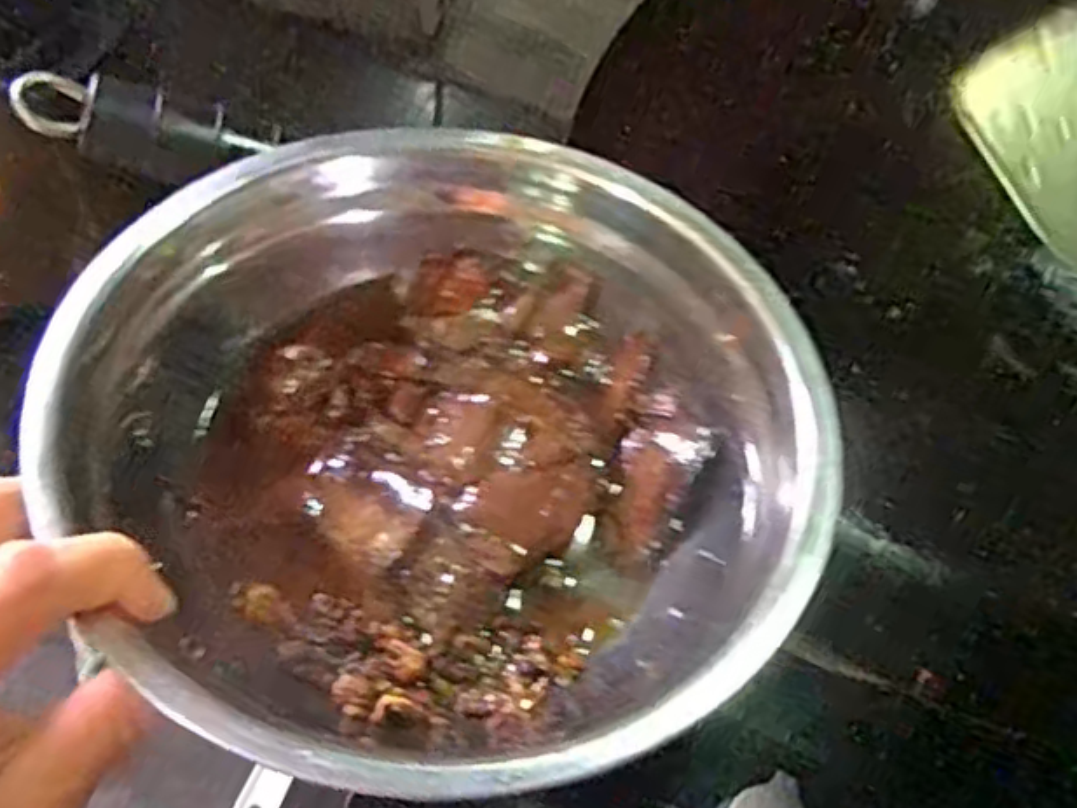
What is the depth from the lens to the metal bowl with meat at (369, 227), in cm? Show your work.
Edges: (18, 463), (842, 463)
Real size across the view ≈ 22.8 cm
Apparent size = 842 - 18 = 824 px
Focal length ≈ 1010 px
Depth = focal length · real size / apparent size = 1010 · 22.8 / 824 = 27.9 cm
